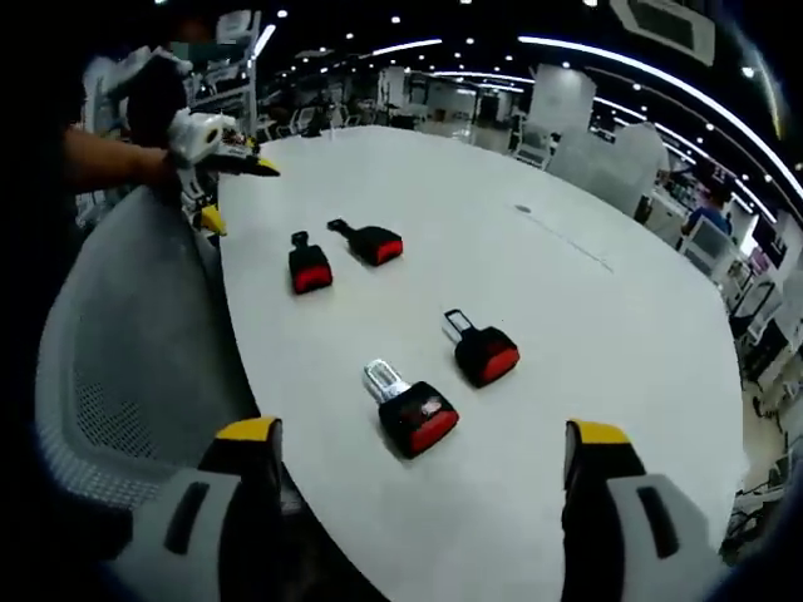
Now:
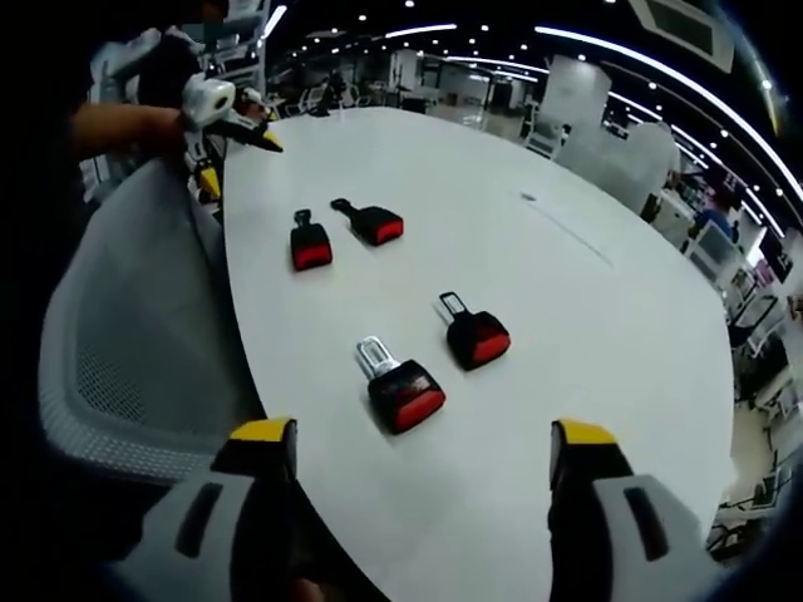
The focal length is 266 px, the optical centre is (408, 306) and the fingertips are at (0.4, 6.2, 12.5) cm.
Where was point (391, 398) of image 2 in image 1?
[403, 421]
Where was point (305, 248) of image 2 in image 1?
[304, 271]
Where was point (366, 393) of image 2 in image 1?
[378, 417]
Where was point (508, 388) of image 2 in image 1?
[520, 402]
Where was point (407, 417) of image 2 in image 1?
[421, 439]
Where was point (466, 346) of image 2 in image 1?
[475, 363]
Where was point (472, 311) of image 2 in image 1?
[478, 327]
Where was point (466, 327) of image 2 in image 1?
[474, 344]
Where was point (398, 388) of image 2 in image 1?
[410, 410]
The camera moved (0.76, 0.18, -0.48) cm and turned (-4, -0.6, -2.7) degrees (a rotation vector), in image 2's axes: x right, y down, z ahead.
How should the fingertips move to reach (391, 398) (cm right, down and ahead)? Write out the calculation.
Match in image 1: (403, 421)
Lens distortion: small
Corrected for the turn = (403, 421) rotated by (4, 0.6, 2.7) degrees = (401, 399)
Parallax in x = 401 - 391 = 10 px
Pixels from centre = 401 - 408 = -7 px
Depth = (focal length × move right - pixels from centre × move ahead) / parallax = (266 × 0.76 - (-7) × (-0.48)) / 10 = (202.16 - 3.36) / 10 = 198.8 / 10 = 19.9 cm
Right of the camera ≈ -1.4 cm
Down from the camera ≈ 7.2 cm
Offset = (right, down, depth) - fingertips = (-1.4, 7.2, 19.9) - (0.4, 6.2, 12.5) = (-1.8, 1.0, 7.4) cm
Would the fingertips close on that exact spot? no
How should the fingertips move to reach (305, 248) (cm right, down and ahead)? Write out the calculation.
Match in image 1: (304, 271)
Lens distortion: small
Corrected for the turn = (304, 271) rotated by (4, 0.6, 2.7) degrees = (308, 247)
Parallax in x = 308 - 305 = 3 px, too small to triangulate
Depth by eye ≈ 29.7 cm
Right of the camera ≈ -12.4 cm
Down from the camera ≈ -6.9 cm
Offset = (right, down, depth) - fingertips = (-12.4, -6.9, 29.7) - (0.4, 6.2, 12.5) = (-12.8, -13.1, 17.2) cm
Would the fingertips close on that exact spot? no
